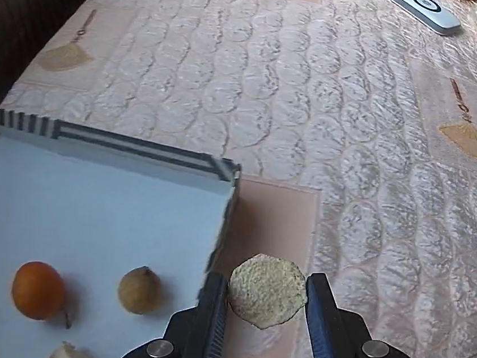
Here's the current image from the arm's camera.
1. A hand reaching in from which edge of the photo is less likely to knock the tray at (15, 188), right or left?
Right
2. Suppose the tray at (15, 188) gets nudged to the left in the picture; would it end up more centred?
No
